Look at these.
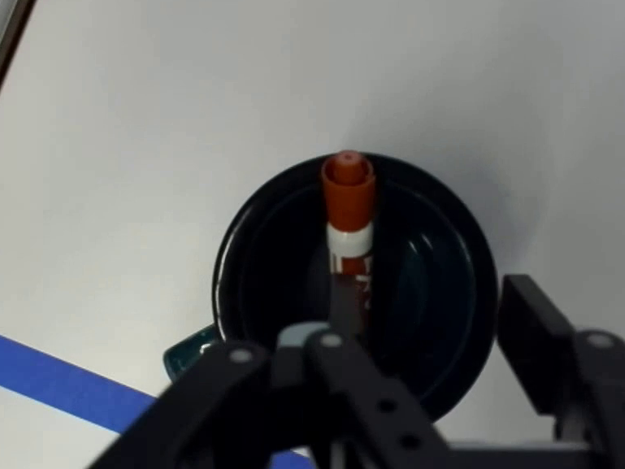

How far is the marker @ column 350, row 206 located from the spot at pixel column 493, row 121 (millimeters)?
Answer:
About 153 mm.
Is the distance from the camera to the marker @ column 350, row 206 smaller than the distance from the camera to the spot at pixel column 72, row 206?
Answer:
Yes
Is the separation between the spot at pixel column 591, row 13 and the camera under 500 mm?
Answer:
Yes
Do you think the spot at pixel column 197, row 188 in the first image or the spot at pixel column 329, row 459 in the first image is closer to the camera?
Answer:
The spot at pixel column 329, row 459 in the first image.
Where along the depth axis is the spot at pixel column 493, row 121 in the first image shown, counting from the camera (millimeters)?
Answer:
Close to 309 mm.
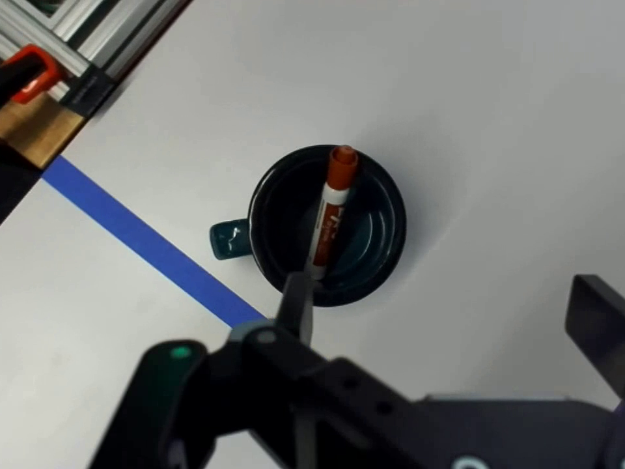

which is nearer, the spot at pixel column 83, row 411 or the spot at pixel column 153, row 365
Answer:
The spot at pixel column 153, row 365 is closer to the camera.
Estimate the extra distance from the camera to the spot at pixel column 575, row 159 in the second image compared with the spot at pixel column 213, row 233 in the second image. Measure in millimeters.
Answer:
The gap is 63 mm.
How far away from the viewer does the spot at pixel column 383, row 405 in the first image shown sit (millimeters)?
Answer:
About 95 mm.
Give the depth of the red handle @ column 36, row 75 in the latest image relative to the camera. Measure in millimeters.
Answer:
Its depth is about 363 mm.
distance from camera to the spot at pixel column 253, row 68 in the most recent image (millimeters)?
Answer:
It's 406 mm away.
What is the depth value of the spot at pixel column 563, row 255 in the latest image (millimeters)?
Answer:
That's 397 mm.
